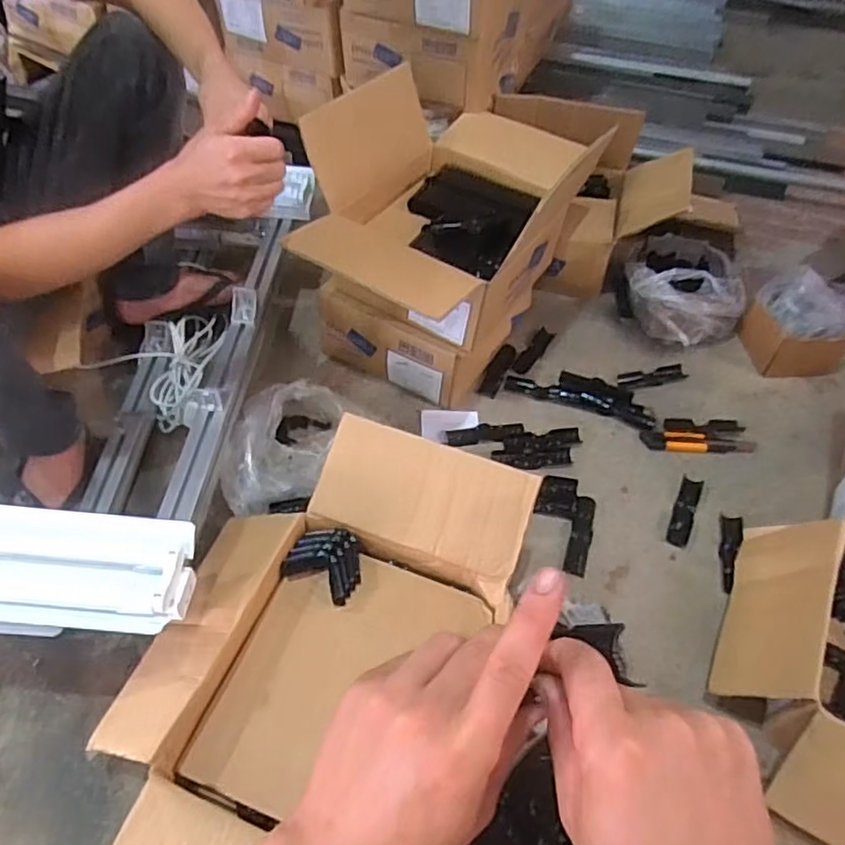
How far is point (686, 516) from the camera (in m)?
0.95
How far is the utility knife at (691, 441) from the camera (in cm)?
104.8
